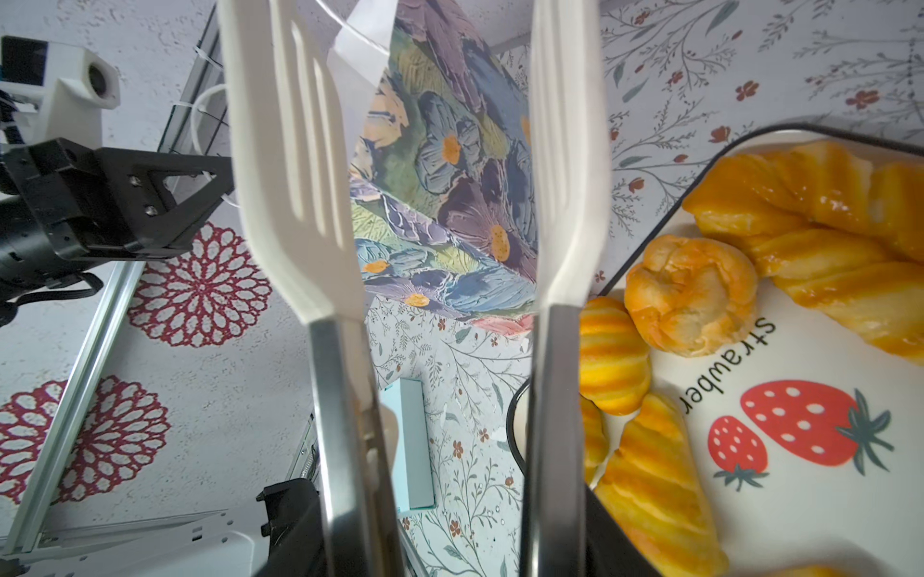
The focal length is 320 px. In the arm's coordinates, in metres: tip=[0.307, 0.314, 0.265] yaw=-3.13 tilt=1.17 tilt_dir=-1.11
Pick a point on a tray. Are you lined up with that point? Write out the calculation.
Tray: at (813, 511)
Going straight down, the gripper lands at: (673, 467)
Offset right in the image ≈ 0.059 m
Offset up in the image ≈ -0.023 m
Image right, in the arm's axes = (cos(yaw), sin(yaw)) = (cos(-3.13), sin(-3.13)) = (-1.000, -0.012)
Image up, in the arm's axes = (-sin(yaw), cos(yaw)) = (0.012, -1.000)
Move = offset right × image right + offset up × image up = 0.059 × (-1.000, -0.012) + (-0.023) × (0.012, -1.000) = (-0.059, 0.022) m
Target = tip + move = (0.307, 0.314) + (-0.059, 0.022) = (0.248, 0.336) m
Distance to move = √((-0.059)² + 0.022²) = 0.063 m
Lined up (within 0.02 m)? 0.063 ≥ 0.02, so no
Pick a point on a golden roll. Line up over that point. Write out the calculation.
Golden roll: at (614, 349)
Going straight down, the gripper lands at: (673, 467)
Offset right in the image ≈ -0.015 m
Offset up in the image ≈ 0.078 m
Image right, in the arm's axes = (cos(yaw), sin(yaw)) = (cos(-3.13), sin(-3.13)) = (-1.000, -0.012)
Image up, in the arm's axes = (-sin(yaw), cos(yaw)) = (0.012, -1.000)
Move = offset right × image right + offset up × image up = -0.015 × (-1.000, -0.012) + 0.078 × (0.012, -1.000) = (0.016, -0.078) m
Target = tip + move = (0.307, 0.314) + (0.016, -0.078) = (0.323, 0.236) m
Distance to move = √(0.016² + (-0.078)²) = 0.080 m
Already lined up (within 0.02 m)? 0.080 ≥ 0.02, so no
